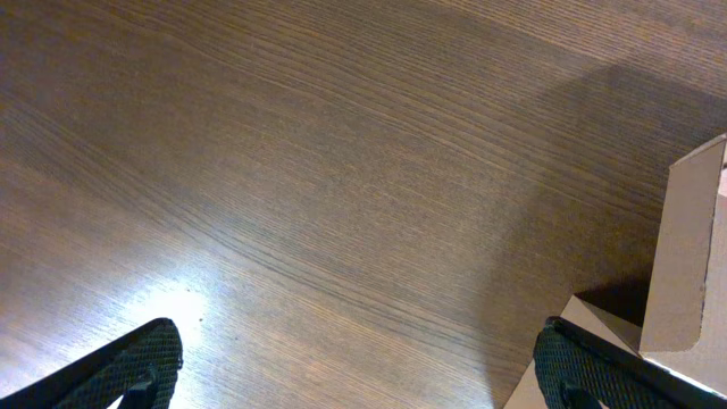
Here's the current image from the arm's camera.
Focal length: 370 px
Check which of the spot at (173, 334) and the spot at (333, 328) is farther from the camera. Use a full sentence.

Between the spot at (173, 334) and the spot at (333, 328), the object deeper in the scene is the spot at (333, 328).

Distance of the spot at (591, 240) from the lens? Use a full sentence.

Looking through the camera, the spot at (591, 240) is about 29.9 cm away.

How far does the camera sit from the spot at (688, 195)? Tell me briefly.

The spot at (688, 195) sits 22.1 cm from the camera.

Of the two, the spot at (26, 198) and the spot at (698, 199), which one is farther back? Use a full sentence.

Of the two, the spot at (26, 198) and the spot at (698, 199), the farther is the spot at (26, 198).

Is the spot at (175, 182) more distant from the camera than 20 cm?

yep

